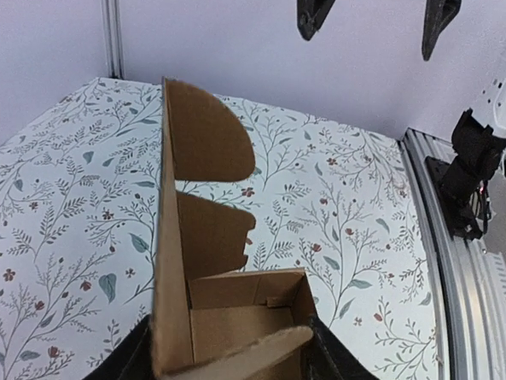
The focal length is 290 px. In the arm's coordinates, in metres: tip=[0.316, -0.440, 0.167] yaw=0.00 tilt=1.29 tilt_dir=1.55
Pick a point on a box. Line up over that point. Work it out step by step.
Box: at (229, 328)
Where the gripper would land: below the picture
Gap right in the picture ≈ 0.011 m
Gap up in the picture ≈ 0.059 m
Picture right, in the arm's axes = (cos(yaw), sin(yaw)) = (cos(0.00), sin(0.00)) = (1.000, 0.000)
Picture up, in the arm's axes = (-sin(yaw), cos(yaw)) = (0.000, 1.000)
Move = gap right × picture right + gap up × picture up = 0.011 × (1.000, 0.000) + 0.059 × (0.000, 1.000) = (0.011, 0.059) m
New position = tip + move = (0.316, -0.440) + (0.011, 0.059) = (0.327, -0.381) m
Distance to move = √(0.011² + 0.059²) = 0.060 m
Lined up to begin with (within 0.02 m)? 0.060 ≥ 0.02, so no
